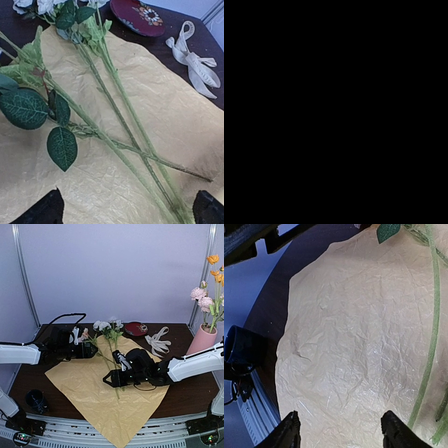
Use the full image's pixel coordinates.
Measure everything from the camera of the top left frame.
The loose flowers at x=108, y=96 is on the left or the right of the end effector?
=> The loose flowers at x=108, y=96? left.
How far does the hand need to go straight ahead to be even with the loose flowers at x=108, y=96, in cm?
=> 19.7 cm from the fingertips.
